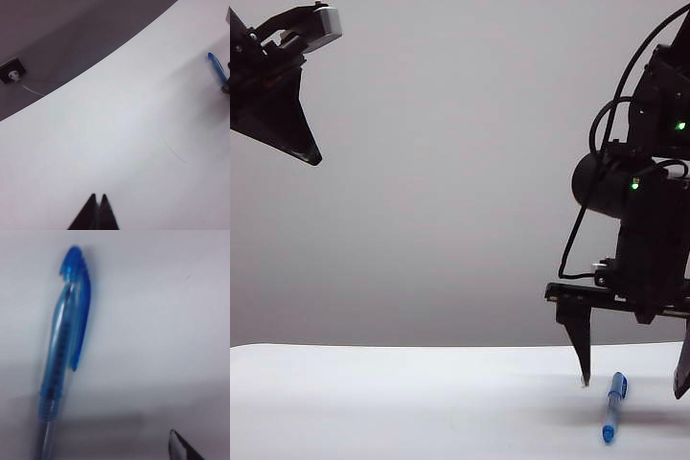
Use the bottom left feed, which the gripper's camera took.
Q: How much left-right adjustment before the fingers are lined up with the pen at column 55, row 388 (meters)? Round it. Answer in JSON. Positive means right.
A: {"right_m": -0.01}
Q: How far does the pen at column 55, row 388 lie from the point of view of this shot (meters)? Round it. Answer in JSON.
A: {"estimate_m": 0.12}
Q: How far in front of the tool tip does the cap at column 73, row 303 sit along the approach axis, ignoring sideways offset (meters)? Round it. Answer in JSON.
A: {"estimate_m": 0.04}
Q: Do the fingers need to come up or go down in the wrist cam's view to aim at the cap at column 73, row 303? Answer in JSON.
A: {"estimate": "up"}
